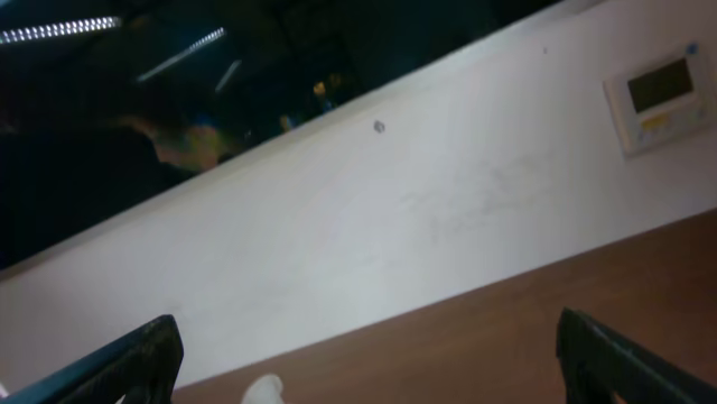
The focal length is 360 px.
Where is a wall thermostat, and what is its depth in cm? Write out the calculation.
Position in the image: (661, 95)
Opposite edges: (649, 63), (676, 137)
Size in pixels = sqrt((676 - 649)**2 + (137 - 63)**2) = 79 px
True size ~ 12.0 cm
Distance = focal length * true size / size in pixels = 360 * 12.0 / 79 = 54.7 cm
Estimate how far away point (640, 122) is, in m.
0.540
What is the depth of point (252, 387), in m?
0.338
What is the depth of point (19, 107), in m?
0.732
